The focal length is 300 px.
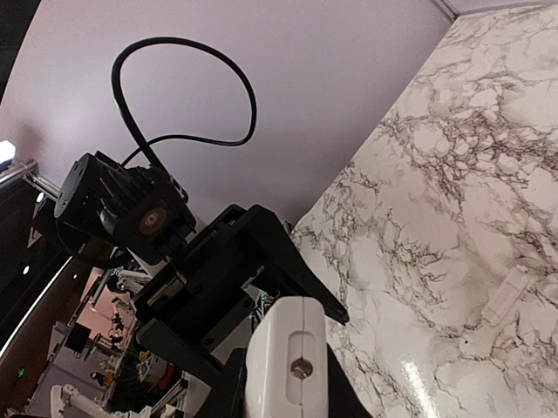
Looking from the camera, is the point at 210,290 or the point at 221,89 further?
the point at 221,89

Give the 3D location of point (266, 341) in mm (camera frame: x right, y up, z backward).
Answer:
(-1, -33, -68)

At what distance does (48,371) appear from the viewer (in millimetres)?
2380

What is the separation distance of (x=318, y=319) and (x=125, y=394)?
137.77 inches

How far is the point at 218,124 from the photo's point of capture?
0.68 meters

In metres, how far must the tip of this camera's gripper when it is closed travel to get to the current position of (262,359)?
0.03

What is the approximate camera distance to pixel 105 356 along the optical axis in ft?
8.23

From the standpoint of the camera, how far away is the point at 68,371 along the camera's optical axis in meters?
2.60

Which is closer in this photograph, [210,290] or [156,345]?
[156,345]

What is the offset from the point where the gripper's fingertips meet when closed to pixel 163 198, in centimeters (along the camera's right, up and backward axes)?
(-5.1, 5.5, -3.6)

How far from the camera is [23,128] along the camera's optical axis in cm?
64.1

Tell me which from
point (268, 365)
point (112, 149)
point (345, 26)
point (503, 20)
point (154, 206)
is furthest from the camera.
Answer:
point (112, 149)

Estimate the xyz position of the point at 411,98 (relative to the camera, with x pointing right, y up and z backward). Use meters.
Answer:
(0.292, 0.226, -0.555)

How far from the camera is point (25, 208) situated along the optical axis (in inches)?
123.45

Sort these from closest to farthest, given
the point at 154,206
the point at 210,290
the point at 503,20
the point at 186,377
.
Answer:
the point at 154,206
the point at 210,290
the point at 503,20
the point at 186,377

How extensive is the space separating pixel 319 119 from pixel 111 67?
0.53m

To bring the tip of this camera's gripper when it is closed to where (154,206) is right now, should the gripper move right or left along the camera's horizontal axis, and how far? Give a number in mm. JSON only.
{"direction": "left", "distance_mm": 55}

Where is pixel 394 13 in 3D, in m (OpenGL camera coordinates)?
(0.300, 0.474, -0.589)

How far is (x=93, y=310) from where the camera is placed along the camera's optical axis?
323.4 centimetres

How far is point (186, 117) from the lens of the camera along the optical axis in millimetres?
671

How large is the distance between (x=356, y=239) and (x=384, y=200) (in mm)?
80

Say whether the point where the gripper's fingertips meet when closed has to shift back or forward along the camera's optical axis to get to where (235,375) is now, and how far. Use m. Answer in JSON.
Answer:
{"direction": "back", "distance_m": 0.022}

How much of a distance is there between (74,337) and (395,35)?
3794 millimetres

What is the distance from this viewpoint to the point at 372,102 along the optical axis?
0.67 meters

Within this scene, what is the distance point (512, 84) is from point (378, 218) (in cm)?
30.1

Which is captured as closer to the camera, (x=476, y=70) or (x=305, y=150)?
(x=476, y=70)

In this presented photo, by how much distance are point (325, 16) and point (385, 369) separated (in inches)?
27.29
